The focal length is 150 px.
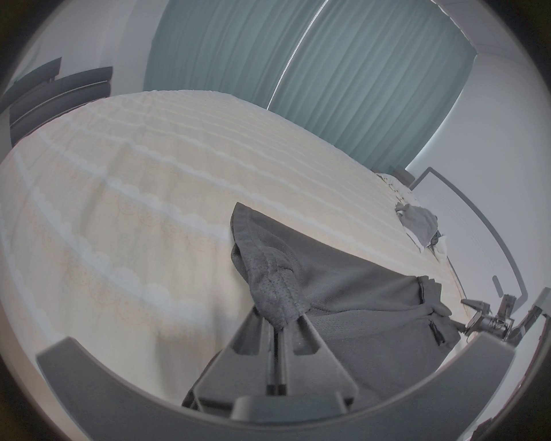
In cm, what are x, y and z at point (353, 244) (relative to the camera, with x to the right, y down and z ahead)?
(13.3, 4.0, 23.4)

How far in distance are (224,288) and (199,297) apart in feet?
0.068

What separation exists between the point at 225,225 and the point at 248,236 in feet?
0.112

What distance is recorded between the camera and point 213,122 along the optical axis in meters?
0.333

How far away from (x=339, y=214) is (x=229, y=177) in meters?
0.213

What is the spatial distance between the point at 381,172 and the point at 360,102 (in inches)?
33.27

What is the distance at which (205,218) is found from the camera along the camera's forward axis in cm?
14.5

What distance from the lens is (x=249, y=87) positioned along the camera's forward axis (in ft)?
3.683

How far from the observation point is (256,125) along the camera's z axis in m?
0.482

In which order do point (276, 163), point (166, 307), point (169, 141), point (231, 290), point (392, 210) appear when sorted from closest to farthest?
1. point (166, 307)
2. point (231, 290)
3. point (169, 141)
4. point (276, 163)
5. point (392, 210)

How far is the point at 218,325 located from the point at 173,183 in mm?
157

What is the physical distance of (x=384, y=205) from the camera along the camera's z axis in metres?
0.558

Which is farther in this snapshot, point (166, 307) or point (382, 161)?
point (382, 161)

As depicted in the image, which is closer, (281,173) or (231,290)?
(231,290)

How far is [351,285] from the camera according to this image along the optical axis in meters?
0.162

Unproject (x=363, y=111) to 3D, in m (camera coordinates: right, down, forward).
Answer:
(0.869, -1.068, 1.123)

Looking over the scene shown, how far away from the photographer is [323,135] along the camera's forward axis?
1.366m

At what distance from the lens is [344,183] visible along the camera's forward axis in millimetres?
452

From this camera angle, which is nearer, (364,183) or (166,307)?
(166,307)

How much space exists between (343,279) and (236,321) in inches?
5.02

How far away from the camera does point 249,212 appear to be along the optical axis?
0.161 m

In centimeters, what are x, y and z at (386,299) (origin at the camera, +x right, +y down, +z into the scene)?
(16.5, 11.7, 17.3)

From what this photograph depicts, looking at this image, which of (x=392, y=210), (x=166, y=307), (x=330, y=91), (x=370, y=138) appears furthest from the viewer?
(x=370, y=138)
